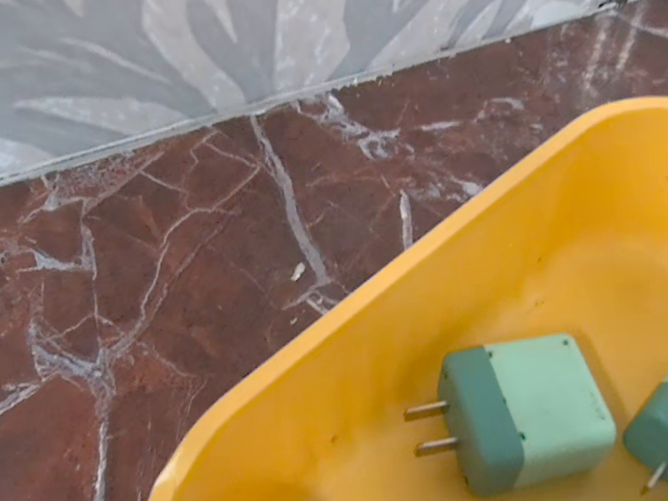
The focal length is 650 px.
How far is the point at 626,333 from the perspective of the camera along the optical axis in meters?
0.25

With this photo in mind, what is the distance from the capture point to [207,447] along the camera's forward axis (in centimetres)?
15.6

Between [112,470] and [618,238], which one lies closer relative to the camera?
[112,470]

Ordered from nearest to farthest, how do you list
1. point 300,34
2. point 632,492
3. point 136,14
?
point 632,492 → point 136,14 → point 300,34

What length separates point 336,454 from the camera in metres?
0.21

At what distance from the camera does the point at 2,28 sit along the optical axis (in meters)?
0.33

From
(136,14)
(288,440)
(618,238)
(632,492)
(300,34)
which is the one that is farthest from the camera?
(300,34)

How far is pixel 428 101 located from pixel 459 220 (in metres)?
0.15

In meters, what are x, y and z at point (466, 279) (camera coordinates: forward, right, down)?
(0.219, 0.045, 0.010)

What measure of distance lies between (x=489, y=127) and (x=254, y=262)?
5.33 inches

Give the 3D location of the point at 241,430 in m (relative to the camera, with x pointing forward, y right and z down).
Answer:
(0.166, -0.024, 0.044)

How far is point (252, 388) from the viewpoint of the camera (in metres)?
0.16

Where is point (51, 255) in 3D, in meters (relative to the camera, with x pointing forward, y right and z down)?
(0.279, -0.120, 0.003)

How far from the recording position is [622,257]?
26.5 cm

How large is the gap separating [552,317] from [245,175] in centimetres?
14.9

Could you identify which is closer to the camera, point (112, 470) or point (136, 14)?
point (112, 470)

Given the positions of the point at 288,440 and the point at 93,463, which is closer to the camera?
the point at 288,440

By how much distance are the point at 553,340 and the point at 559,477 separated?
0.04 metres

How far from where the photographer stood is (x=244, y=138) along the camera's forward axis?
1.062 feet

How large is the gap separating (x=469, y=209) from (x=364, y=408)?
0.07 metres

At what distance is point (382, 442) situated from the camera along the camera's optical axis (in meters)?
0.22

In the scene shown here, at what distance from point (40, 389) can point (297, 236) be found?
0.380ft

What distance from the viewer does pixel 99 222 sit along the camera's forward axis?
290mm
